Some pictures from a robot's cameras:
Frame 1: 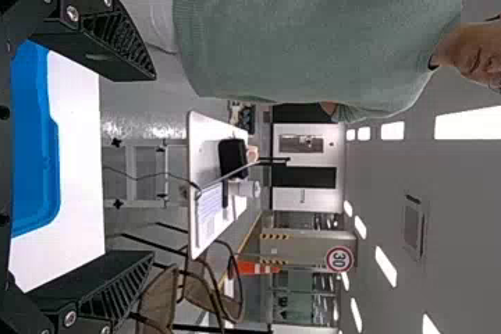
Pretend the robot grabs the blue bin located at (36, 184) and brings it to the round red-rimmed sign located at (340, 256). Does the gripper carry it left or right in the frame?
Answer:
Right
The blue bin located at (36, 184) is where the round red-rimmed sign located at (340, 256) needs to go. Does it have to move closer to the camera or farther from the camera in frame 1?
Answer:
Closer
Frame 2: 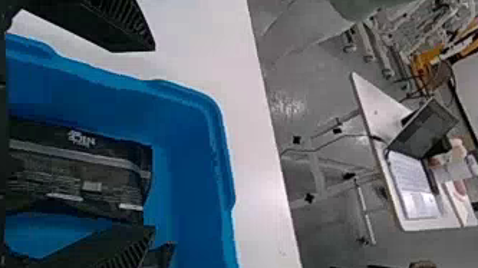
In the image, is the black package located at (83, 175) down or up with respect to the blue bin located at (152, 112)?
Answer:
Down
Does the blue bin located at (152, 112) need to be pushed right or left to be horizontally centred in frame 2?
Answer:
Right
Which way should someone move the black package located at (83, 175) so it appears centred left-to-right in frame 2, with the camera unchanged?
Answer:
Right
